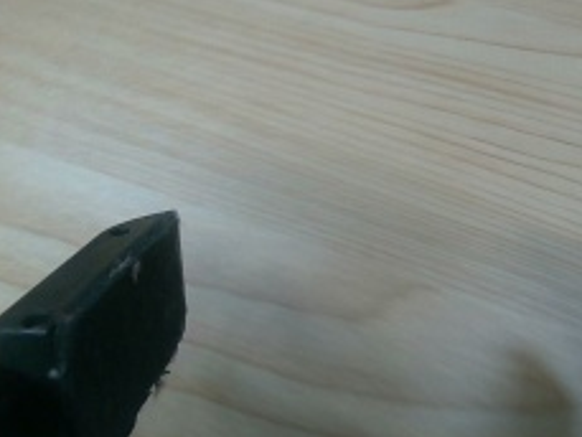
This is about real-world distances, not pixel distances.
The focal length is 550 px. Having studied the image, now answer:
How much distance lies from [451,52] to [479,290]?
0.074 m

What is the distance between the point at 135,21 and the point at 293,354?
105 millimetres

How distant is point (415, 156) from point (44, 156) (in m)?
0.089

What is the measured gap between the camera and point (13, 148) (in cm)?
13.8

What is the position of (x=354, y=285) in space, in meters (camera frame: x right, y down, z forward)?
(0.014, 0.015, 0.119)

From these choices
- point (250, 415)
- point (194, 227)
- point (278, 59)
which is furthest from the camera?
point (278, 59)

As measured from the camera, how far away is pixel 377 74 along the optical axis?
150mm

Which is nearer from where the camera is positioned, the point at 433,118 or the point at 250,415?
the point at 250,415

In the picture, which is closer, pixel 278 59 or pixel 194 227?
pixel 194 227

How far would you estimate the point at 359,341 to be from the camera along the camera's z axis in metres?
0.113

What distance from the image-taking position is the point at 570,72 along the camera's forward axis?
0.151m

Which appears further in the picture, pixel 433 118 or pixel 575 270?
pixel 433 118

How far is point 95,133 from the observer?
0.460ft

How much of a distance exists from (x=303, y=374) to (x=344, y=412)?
11 millimetres

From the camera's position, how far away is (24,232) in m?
0.127

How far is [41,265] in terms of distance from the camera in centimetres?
12.3

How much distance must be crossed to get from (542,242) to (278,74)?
0.264ft

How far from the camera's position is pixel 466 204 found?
129 mm

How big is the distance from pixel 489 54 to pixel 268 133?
0.227 ft

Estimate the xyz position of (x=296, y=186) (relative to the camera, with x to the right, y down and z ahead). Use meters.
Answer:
(0.002, -0.008, 0.132)

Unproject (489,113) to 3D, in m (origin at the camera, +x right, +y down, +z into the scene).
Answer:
(0.053, -0.028, 0.143)

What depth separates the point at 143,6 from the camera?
16.3cm

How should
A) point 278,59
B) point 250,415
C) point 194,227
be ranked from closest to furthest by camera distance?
point 250,415
point 194,227
point 278,59
